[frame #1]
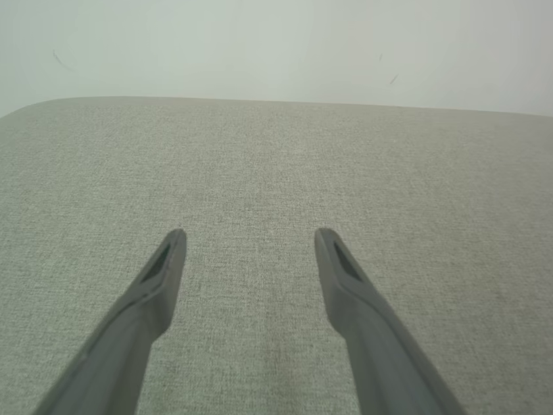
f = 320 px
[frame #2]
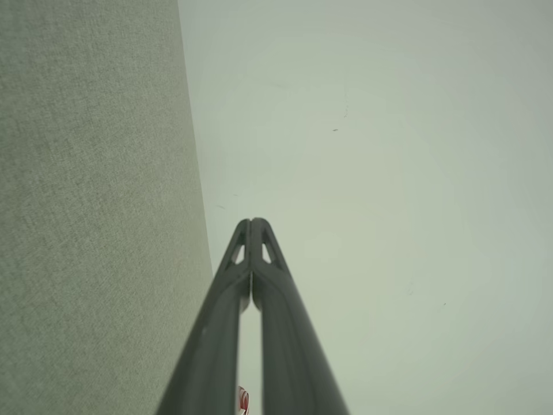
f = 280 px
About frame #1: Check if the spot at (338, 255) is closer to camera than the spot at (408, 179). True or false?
True

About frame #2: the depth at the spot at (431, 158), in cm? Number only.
53.2

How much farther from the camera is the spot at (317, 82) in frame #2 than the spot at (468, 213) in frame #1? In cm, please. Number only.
25.5

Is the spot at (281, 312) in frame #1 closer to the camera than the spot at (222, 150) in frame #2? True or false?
True

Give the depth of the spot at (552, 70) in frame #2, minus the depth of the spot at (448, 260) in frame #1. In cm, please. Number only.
25.8

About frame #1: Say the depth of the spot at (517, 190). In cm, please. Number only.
28.1

